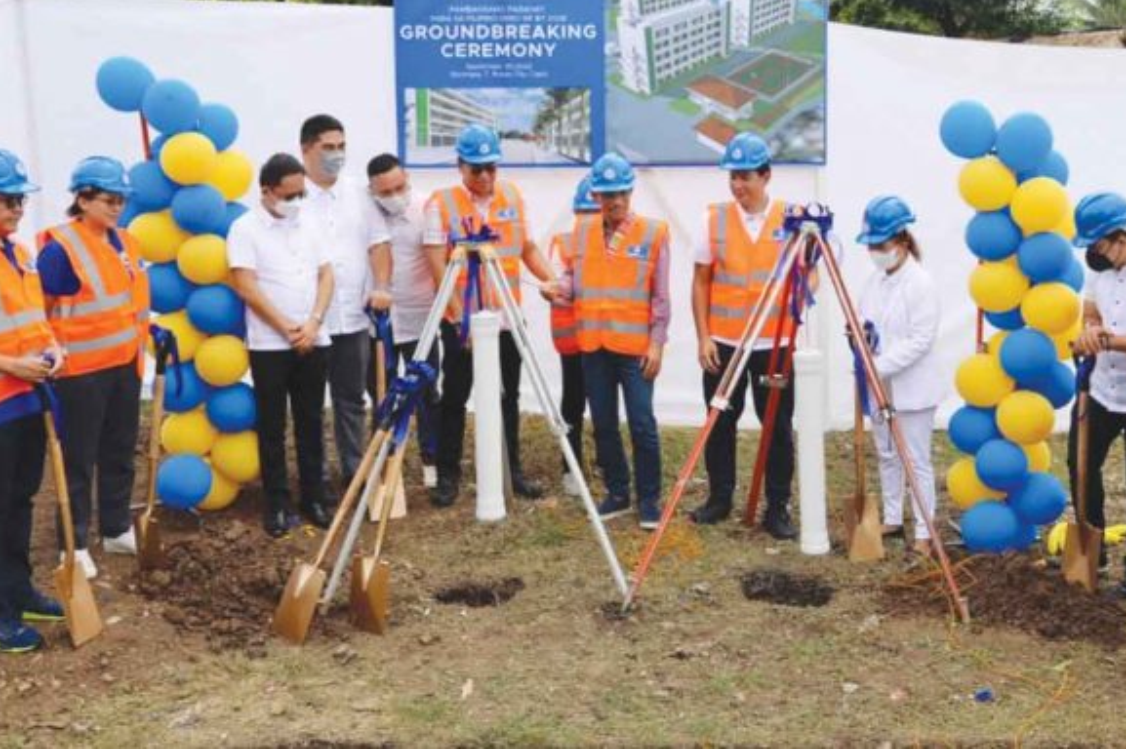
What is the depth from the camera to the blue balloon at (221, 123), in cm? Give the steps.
Edges: (218, 103), (218, 150)
Actual span across the line of sight: about 21.1 cm
Span in pixels = 150 - 103 = 47 px
Focal length: about 1390 px
Depth = focal length * actual span / span in pixels = 1390 * 21.1 / 47 = 624.0 cm
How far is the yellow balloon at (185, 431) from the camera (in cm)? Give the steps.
Edges: (160, 434), (217, 434)
Actual span across the line of sight: about 26.0 cm
Span in pixels = 217 - 160 = 57 px
Depth = focal length * actual span / span in pixels = 1390 * 26.0 / 57 = 634.0 cm
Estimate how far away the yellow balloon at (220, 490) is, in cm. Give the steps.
Edges: (214, 468), (198, 511)
Actual span across the line of sight: about 20.9 cm
Span in pixels = sqrt((214 - 198)^2 + (511 - 468)^2) = 46 px
Depth = focal length * actual span / span in pixels = 1390 * 20.9 / 46 = 631.5 cm
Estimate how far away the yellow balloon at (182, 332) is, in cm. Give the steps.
Edges: (155, 313), (189, 359)
Actual span across the line of sight: about 25.4 cm
Span in pixels = sqrt((189 - 155)^2 + (359 - 313)^2) = 57 px
Depth = focal length * actual span / span in pixels = 1390 * 25.4 / 57 = 619.4 cm
